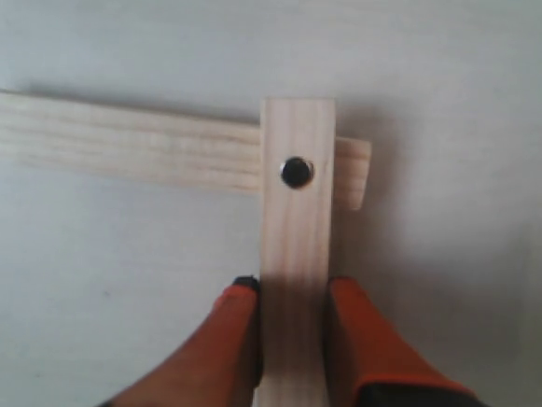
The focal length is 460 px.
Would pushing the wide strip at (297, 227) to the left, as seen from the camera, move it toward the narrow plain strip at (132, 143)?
Yes.

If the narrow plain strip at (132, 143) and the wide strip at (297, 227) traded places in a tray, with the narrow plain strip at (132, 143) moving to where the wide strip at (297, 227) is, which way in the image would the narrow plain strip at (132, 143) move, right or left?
Right.

